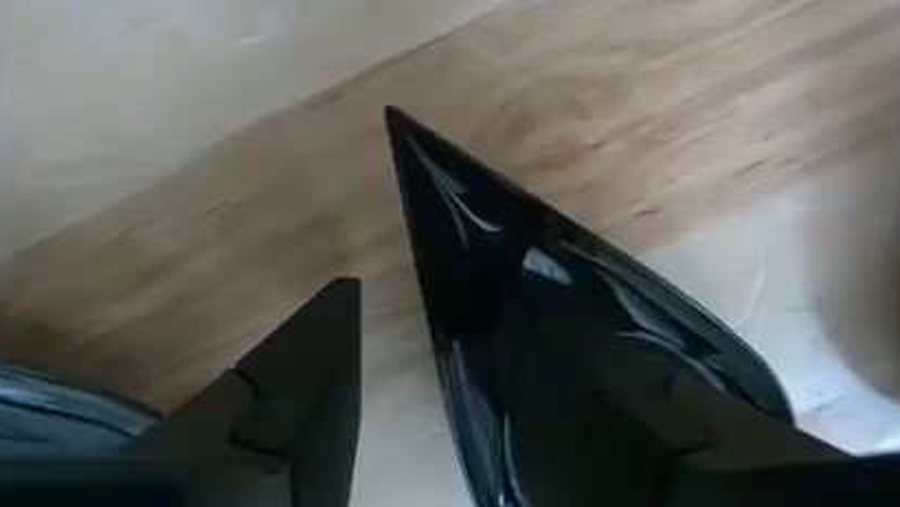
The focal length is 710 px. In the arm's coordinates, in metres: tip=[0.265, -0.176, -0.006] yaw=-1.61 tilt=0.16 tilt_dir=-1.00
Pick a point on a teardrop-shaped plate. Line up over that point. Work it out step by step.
Teardrop-shaped plate: pixel (543, 301)
Going straight down, the gripper lands at: (434, 317)
Offset right in the picture ≈ 0.012 m
Offset up in the picture ≈ 0.008 m
Picture right, in the arm's axes = (cos(yaw), sin(yaw)) = (cos(-1.61), sin(-1.61)) = (-0.039, -0.999)
Picture up, in the arm's axes = (-sin(yaw), cos(yaw)) = (0.999, -0.039)
Move = offset right × picture right + offset up × picture up = 0.012 × (-0.039, -0.999) + 0.008 × (0.999, -0.039) = (0.008, -0.012) m
Target = tip + move = (0.265, -0.176) + (0.008, -0.012) = (0.273, -0.188) m
Length of the move = √(0.008² + (-0.012)²) = 0.014 m
Lined up already (within 0.02 m)? 0.014 < 0.02, so yes
